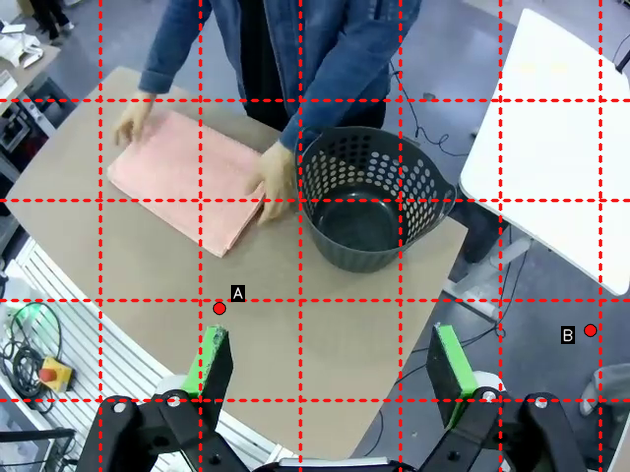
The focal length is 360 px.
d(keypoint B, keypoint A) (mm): 1978
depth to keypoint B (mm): 1542
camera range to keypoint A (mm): 696
